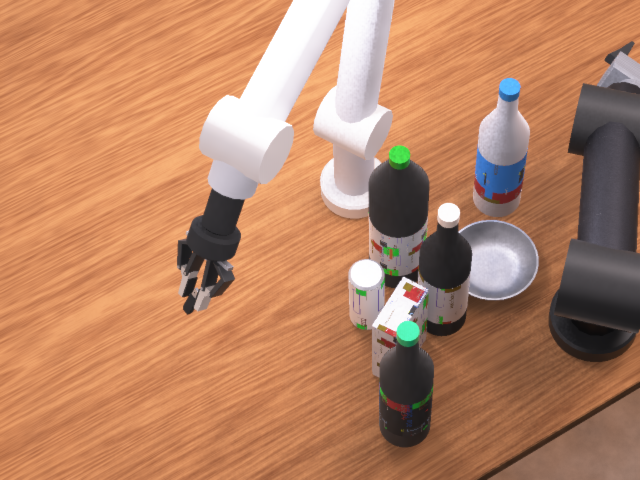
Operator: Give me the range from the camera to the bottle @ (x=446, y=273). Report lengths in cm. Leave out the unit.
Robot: 231
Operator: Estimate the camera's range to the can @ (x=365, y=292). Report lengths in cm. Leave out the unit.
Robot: 237
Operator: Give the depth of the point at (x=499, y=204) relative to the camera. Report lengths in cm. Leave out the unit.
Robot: 254
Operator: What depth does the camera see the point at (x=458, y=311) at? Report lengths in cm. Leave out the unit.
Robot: 241
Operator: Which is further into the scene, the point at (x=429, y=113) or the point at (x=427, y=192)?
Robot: point at (x=429, y=113)
